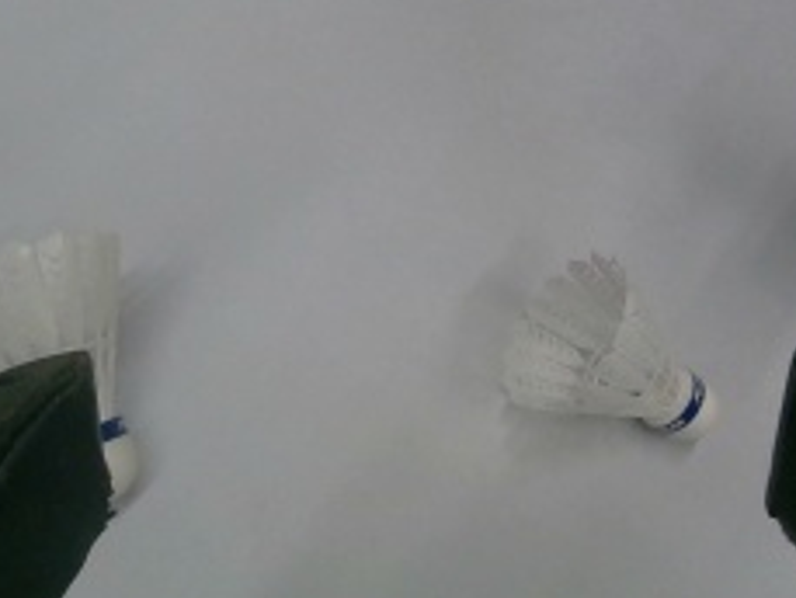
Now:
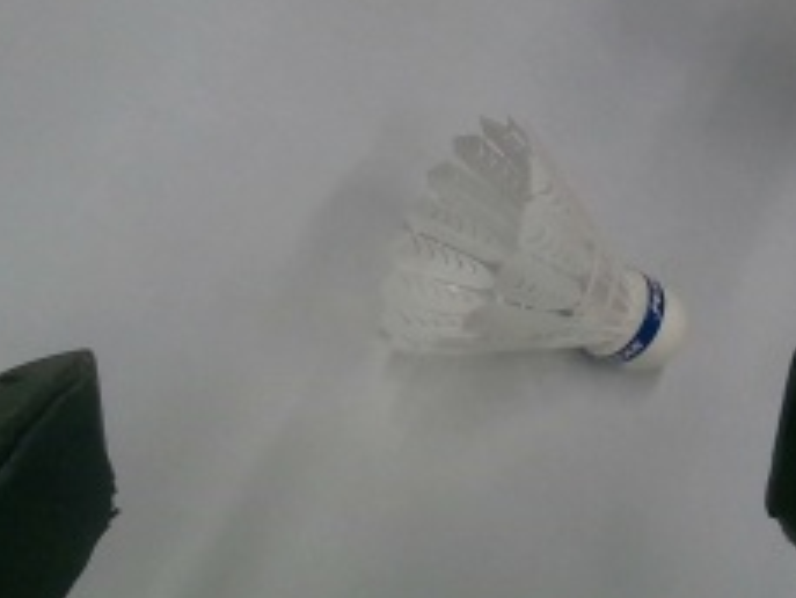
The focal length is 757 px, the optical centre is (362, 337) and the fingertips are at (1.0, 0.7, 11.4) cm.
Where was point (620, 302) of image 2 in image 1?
[673, 390]
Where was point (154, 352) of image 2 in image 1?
[340, 386]
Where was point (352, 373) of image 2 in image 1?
[475, 416]
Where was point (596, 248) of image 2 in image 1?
[660, 351]
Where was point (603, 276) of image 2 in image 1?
[663, 371]
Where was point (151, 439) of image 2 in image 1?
[319, 455]
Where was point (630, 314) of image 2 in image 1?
[679, 399]
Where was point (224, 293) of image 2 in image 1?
[392, 350]
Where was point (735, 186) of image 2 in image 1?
[768, 312]
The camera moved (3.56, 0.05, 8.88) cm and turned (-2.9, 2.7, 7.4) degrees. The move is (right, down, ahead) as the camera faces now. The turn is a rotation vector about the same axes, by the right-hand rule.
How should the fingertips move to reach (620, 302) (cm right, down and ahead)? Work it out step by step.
Match in image 1: (673, 390)
Lens distortion: small
Corrected for the turn = (673, 390) rotated by (2.9, -2.7, -7.4) degrees = (634, 314)
Shift in x = 634 - 620 = 14 px
Pixels from centre = 634 - 362 = 272 px
Depth = (focal length * move right - pixels from centre * move ahead) / shift = (757 * 3.56 - 272 * 8.88) / 14 = (2694.92 - 2415.36) / 14 = 279.56 / 14 = 20.0 cm
Right of the camera = (x - centre x) * depth / focal length = (620 - 362) * 20.0 / 757 = 6.8 cm
Down from the camera = (y - centre y) * depth / focal length = (302 - 337) * 20.0 / 757 = -0.9 cm
From the fingertips = (right, down, depth) - fingertips = (6.8, -0.9, 20.0) - (1.0, 0.7, 11.4) = (5.8, -1.6, 8.6) cm
Is that point where the fingertips would close? no
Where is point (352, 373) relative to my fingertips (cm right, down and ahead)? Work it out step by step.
Match in image 1: (475, 416)
Lens distortion: small
Corrected for the turn = (475, 416) rotated by (2.9, -2.7, -7.4) degrees = (445, 364)
Shift in x = 445 - 352 = 93 px
Pixels from centre = 445 - 362 = 83 px
Depth = (focal length * move right - pixels from centre * move ahead) / shift = (757 * 3.56 - 83 * 8.88) / 93 = (2694.92 - 737.04) / 93 = 1957.88 / 93 = 21.1 cm
Right of the camera = (x - centre x) * depth / focal length = (352 - 362) * 21.1 / 757 = -0.3 cm
Down from the camera = (y - centre y) * depth / focal length = (373 - 337) * 21.1 / 757 = 1.0 cm
From the fingertips = (right, down, depth) - fingertips = (-0.3, 1.0, 21.1) - (1.0, 0.7, 11.4) = (-1.3, 0.3, 9.7) cm
Is that point where the fingertips would close? no
